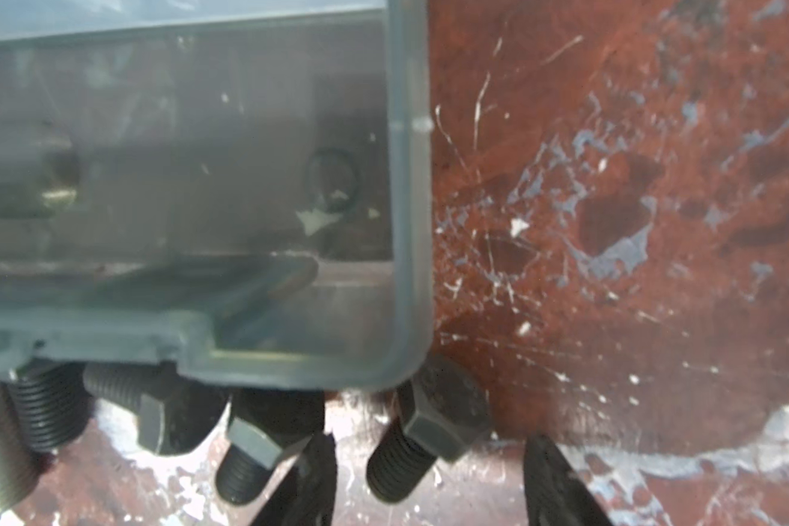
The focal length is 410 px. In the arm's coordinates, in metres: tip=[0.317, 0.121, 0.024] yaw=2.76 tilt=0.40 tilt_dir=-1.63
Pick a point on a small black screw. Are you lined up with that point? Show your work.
Small black screw: pixel (401, 460)
Going straight down, the gripper lands at: (421, 450)
Offset right in the picture ≈ -0.005 m
Offset up in the picture ≈ -0.003 m
Picture right, in the arm's axes = (cos(yaw), sin(yaw)) = (cos(2.76), sin(2.76)) = (-0.928, 0.372)
Picture up, in the arm's axes = (-sin(yaw), cos(yaw)) = (-0.372, -0.928)
Move = offset right × picture right + offset up × picture up = -0.005 × (-0.928, 0.372) + (-0.003) × (-0.372, -0.928) = (0.006, 0.001) m
Goal = tip + move = (0.317, 0.121) + (0.006, 0.001) = (0.323, 0.122) m
Length of the move = √(0.006² + 0.001²) = 0.006 m
Lined up (within 0.02 m)? 0.006 < 0.02, so yes
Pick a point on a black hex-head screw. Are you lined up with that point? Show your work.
Black hex-head screw: pixel (441, 400)
Going straight down, the gripper lands at: (421, 450)
Offset right in the picture ≈ 0.005 m
Offset up in the picture ≈ 0.013 m
Picture right, in the arm's axes = (cos(yaw), sin(yaw)) = (cos(2.76), sin(2.76)) = (-0.928, 0.372)
Picture up, in the arm's axes = (-sin(yaw), cos(yaw)) = (-0.372, -0.928)
Move = offset right × picture right + offset up × picture up = 0.005 × (-0.928, 0.372) + 0.013 × (-0.372, -0.928) = (-0.009, -0.010) m
Goal = tip + move = (0.317, 0.121) + (-0.009, -0.010) = (0.308, 0.111) m
Length of the move = √((-0.009)² + (-0.010)²) = 0.013 m
Lined up (within 0.02 m)? 0.013 < 0.02, so yes
